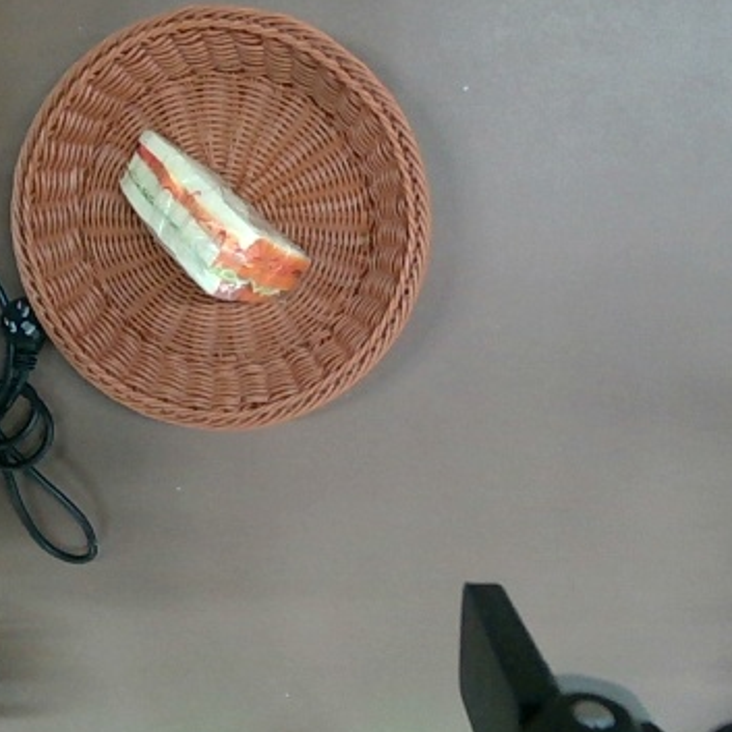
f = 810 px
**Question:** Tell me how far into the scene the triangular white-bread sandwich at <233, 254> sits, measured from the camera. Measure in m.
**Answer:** It's about 0.494 m away.

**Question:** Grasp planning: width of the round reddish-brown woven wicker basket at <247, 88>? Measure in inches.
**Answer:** Just about 11.4 in.

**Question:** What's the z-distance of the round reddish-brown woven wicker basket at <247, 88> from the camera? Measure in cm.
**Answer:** I'd say 57.8 cm.

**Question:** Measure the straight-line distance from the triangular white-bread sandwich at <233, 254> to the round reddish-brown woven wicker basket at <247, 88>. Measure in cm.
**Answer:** Around 15.3 cm.

